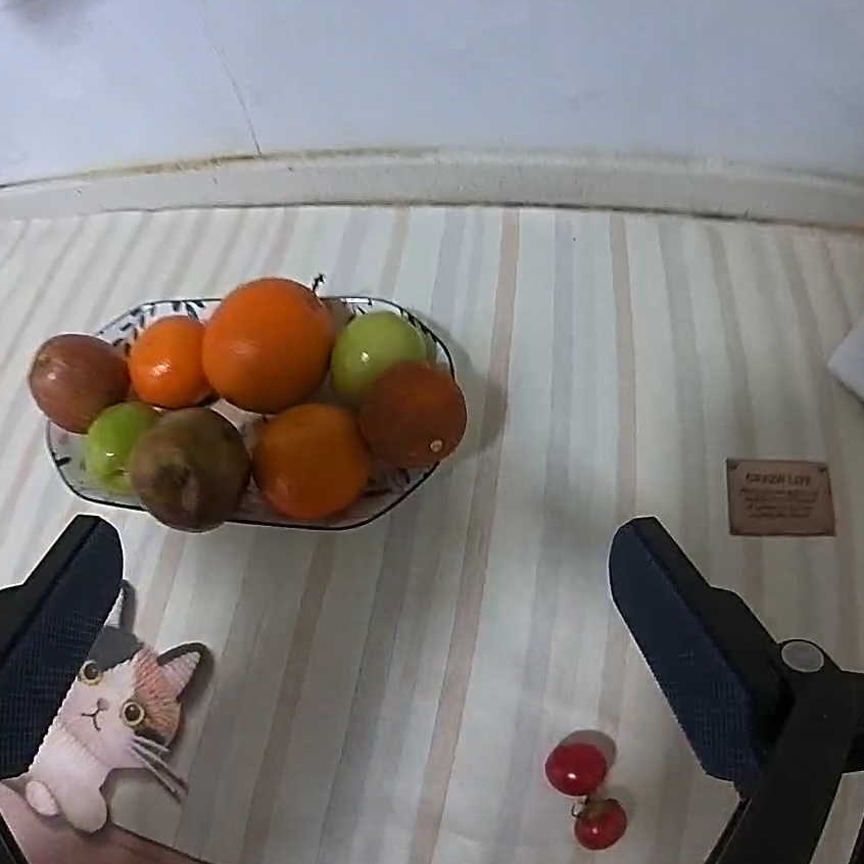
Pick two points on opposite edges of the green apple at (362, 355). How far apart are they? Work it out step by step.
Real span ≈ 5.3 cm
Opposite edges: (332, 374), (412, 325)
Apparent span = √((412 − 332)² + (374 − 325)²) = 94 px
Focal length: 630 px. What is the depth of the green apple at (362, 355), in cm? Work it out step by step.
Distance from the camera = focal length × real span / apparent span = 630 × 5.3 / 94 = 35.5 cm
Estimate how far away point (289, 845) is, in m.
0.248
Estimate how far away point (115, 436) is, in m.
0.346
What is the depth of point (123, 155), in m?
0.520
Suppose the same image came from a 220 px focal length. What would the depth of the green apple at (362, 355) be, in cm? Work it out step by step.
Distance from the camera = focal length × real span / apparent span = 220 × 5.3 / 94 = 12.4 cm
